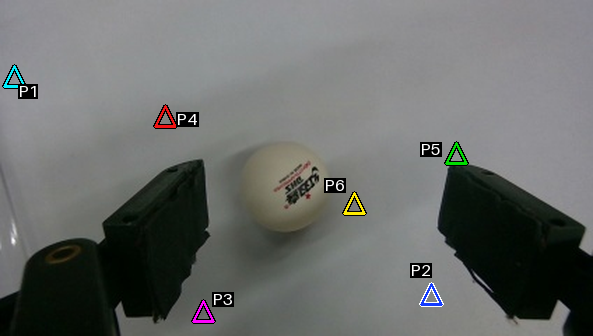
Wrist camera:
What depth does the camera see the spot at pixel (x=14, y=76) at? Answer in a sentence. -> The depth is 15.4 cm.
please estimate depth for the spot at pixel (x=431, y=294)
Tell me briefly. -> 15.0 cm, roughly.
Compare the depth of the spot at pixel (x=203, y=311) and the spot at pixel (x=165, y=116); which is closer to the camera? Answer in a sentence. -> I'd say the spot at pixel (x=203, y=311).
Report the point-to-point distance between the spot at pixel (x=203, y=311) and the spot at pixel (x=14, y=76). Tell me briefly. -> Around 15.2 cm, point to point.
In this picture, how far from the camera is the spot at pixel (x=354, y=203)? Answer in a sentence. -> I'd say 15.7 cm.
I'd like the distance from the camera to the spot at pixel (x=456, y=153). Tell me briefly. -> Estimated at 17.1 cm.
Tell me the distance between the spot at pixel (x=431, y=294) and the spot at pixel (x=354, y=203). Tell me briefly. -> Roughly 5.8 cm in a straight line.
